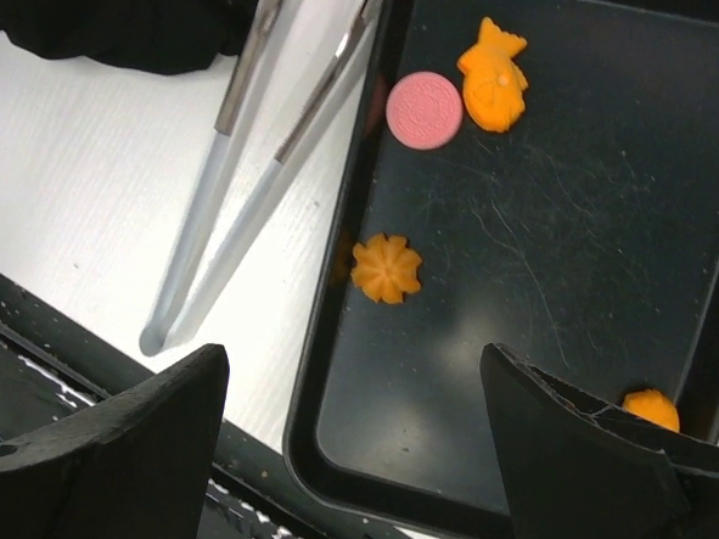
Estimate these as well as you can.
**With scissors working down from the picture's top, which of the orange fish-shaped cookie at (493, 76) or the orange flower cookie at (386, 268) do they reach first?**
the orange fish-shaped cookie

**To measure how far the pink disc is from the gripper, holding the tape's zero end at the pink disc, which way would the tape run as seen from the camera, right or left?**
left

